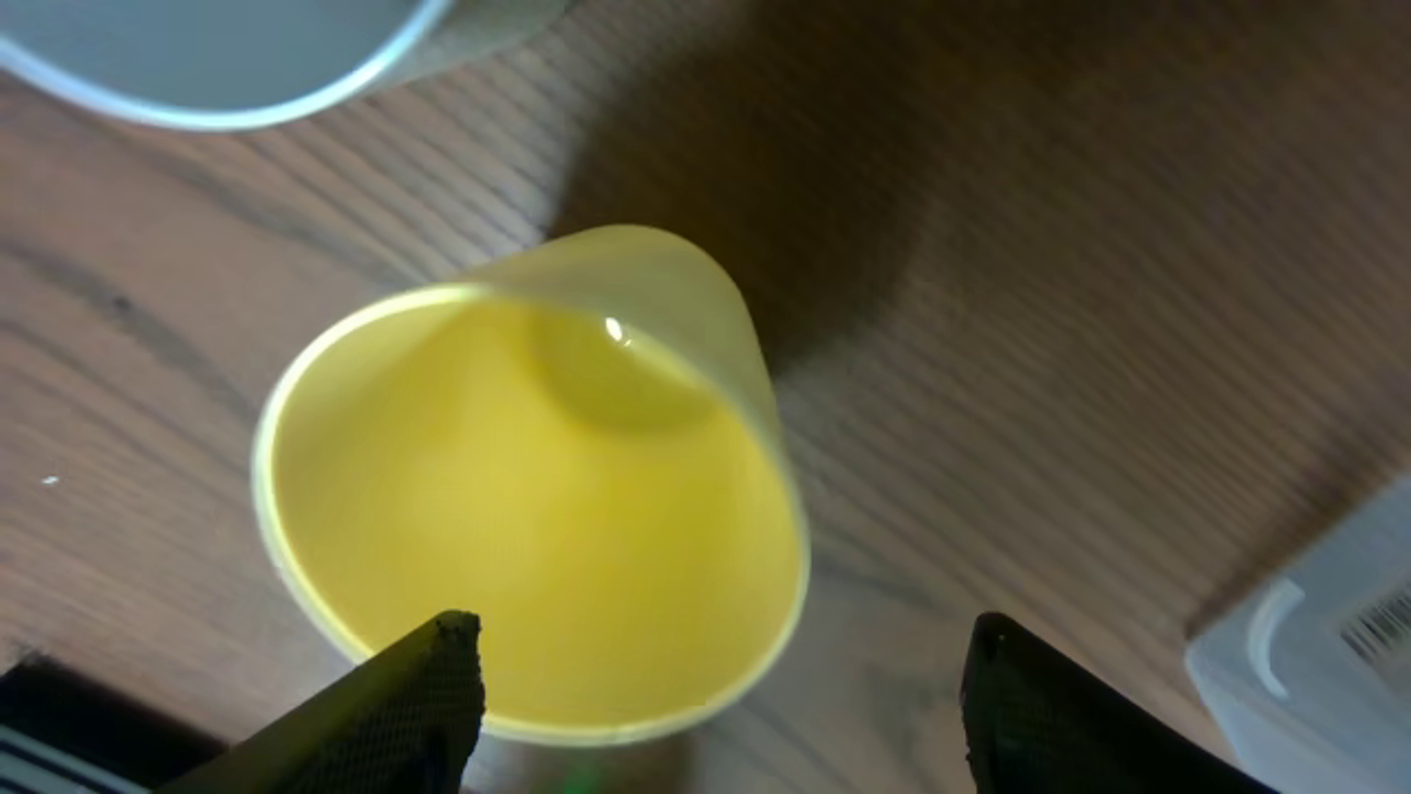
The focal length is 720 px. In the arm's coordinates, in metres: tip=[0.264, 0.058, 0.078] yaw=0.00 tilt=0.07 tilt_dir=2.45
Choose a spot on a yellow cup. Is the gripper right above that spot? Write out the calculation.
Yellow cup: pixel (521, 466)
Where the gripper would land: (728, 395)
Offset right in the image ≈ -0.045 m
Offset up in the image ≈ -0.008 m
Image right, in the arm's axes = (cos(yaw), sin(yaw)) = (cos(0.00), sin(0.00)) = (1.000, 0.000)
Image up, in the arm's axes = (-sin(yaw), cos(yaw)) = (0.000, 1.000)
Move = offset right × image right + offset up × image up = -0.045 × (1.000, 0.000) + (-0.008) × (0.000, 1.000) = (-0.045, -0.008) m
Target = tip + move = (0.264, 0.058) + (-0.045, -0.008) = (0.219, 0.050) m
Distance to move = √((-0.045)² + (-0.008)²) = 0.046 m
Lined up (within 0.02 m)? 0.046 ≥ 0.02, so no
